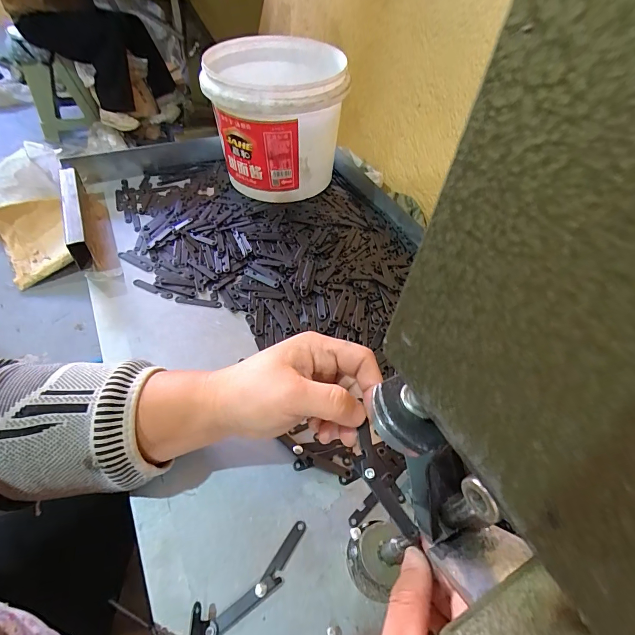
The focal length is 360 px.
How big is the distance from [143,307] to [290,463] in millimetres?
234

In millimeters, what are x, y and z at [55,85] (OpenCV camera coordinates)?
(-1513, -1340, 2099)

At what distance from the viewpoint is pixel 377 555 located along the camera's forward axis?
0.847 feet

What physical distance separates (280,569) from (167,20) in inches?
96.04

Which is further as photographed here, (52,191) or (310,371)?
(52,191)

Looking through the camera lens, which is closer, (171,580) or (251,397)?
(251,397)

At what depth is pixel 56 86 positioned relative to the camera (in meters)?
2.12

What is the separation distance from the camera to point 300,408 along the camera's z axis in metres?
0.22

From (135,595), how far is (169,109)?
8.191 ft

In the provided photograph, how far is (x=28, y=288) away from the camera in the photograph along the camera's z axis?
1.40 meters

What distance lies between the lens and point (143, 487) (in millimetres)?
281

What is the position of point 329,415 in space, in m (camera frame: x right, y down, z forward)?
(0.008, 0.059, 0.221)

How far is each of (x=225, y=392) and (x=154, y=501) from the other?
0.390 feet

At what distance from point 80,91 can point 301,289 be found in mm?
2525

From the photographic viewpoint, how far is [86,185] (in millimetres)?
530

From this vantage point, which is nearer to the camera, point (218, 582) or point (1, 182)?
point (218, 582)

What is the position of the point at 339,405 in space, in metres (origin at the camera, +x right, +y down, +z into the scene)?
(0.013, 0.053, 0.220)

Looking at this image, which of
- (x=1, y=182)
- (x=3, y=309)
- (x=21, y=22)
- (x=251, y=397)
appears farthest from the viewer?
(x=21, y=22)

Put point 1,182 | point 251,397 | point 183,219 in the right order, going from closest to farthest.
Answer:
1. point 251,397
2. point 183,219
3. point 1,182

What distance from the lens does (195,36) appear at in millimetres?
1978

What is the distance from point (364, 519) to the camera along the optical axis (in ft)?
0.91

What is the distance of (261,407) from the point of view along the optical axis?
0.729ft

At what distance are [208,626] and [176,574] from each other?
3.9 cm
